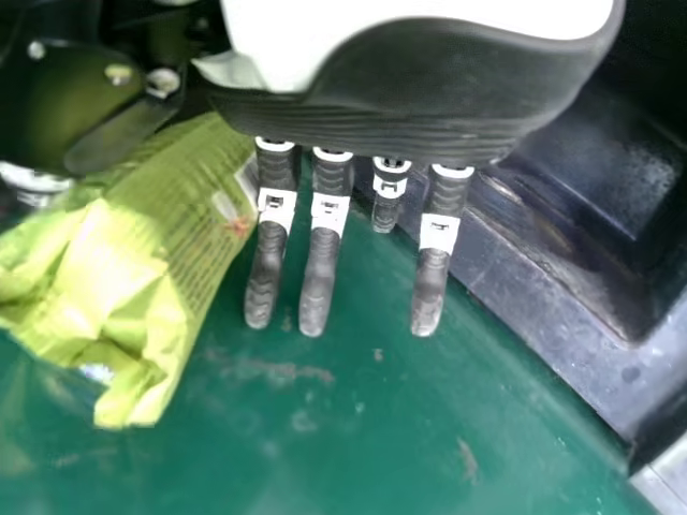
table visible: yes
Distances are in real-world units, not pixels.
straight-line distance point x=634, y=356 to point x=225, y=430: 19.9 centimeters
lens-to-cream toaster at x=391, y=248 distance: cream toaster not found
